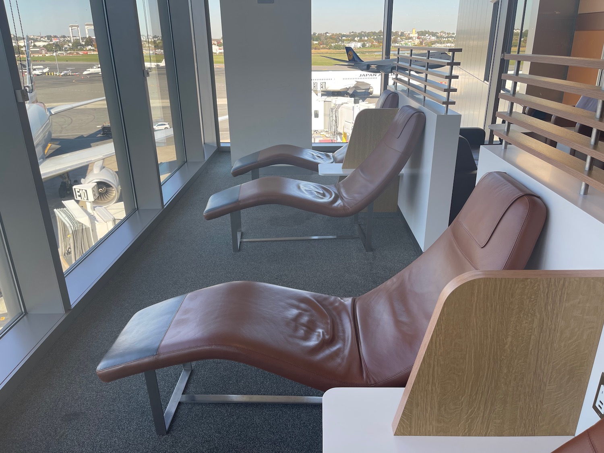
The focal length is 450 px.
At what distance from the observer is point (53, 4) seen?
105 inches

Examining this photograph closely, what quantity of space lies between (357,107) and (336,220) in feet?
8.62

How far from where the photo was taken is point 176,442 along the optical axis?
1691mm

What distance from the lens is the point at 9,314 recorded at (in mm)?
2215

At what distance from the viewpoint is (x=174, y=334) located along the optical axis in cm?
158

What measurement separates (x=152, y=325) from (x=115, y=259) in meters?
1.49

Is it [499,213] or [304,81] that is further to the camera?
[304,81]

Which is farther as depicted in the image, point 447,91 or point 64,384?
point 447,91

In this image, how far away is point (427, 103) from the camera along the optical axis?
3.24m

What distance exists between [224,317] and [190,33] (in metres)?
4.35

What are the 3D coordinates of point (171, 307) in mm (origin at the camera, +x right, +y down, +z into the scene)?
(-521, 322, 1797)

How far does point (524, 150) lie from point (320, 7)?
474 cm

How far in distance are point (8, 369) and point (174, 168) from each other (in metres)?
3.27

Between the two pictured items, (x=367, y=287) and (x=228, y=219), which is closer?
(x=367, y=287)

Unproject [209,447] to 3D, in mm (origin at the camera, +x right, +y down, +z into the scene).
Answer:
(-346, 822, 1673)

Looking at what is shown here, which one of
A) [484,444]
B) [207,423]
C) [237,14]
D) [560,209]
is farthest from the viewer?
[237,14]

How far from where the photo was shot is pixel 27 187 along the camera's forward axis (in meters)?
2.08

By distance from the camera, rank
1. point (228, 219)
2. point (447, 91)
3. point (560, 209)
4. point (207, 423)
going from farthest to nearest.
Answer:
point (228, 219) → point (447, 91) → point (207, 423) → point (560, 209)

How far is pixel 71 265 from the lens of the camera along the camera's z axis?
283 centimetres

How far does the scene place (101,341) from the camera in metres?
2.28

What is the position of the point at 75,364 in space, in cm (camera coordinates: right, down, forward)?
(-106, 65, 211)

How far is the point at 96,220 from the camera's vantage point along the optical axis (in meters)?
3.17

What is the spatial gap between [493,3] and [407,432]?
20.0 feet
